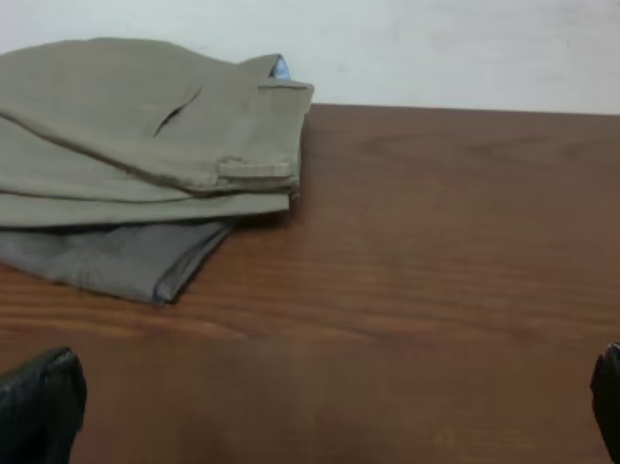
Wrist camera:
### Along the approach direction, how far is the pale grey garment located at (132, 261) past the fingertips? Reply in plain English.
The forward offset of the pale grey garment located at (132, 261) from the gripper's fingertips along the tool axis is 20.8 cm.

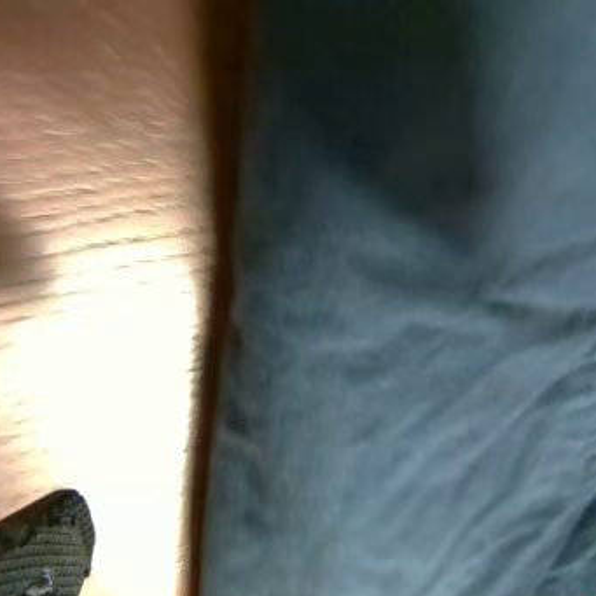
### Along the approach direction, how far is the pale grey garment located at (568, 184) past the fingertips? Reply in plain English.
The forward offset of the pale grey garment located at (568, 184) from the gripper's fingertips along the tool axis is 9.8 cm.

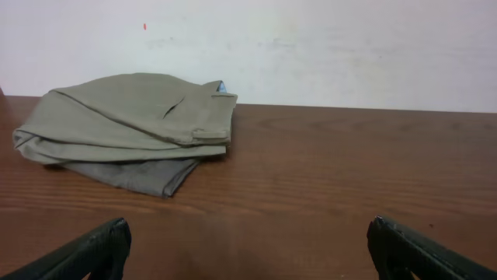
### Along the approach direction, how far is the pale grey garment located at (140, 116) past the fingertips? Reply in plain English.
The forward offset of the pale grey garment located at (140, 116) from the gripper's fingertips along the tool axis is 30.0 cm.

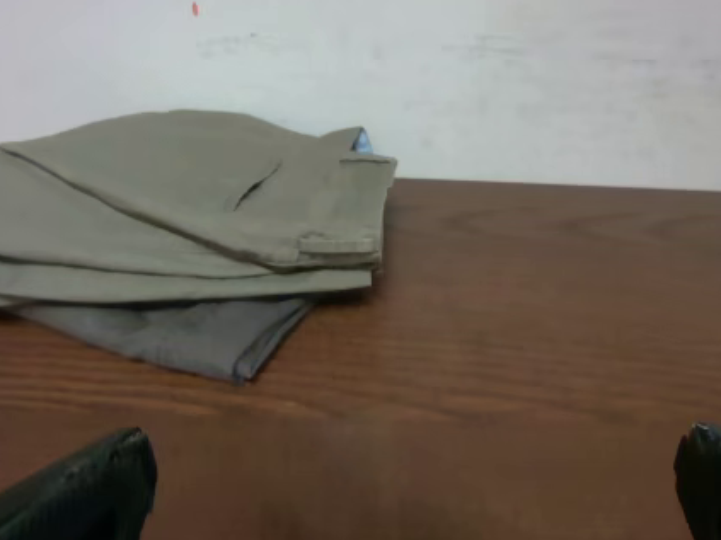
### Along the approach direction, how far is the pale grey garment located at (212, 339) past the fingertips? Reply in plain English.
The forward offset of the pale grey garment located at (212, 339) from the gripper's fingertips along the tool axis is 20.9 cm.

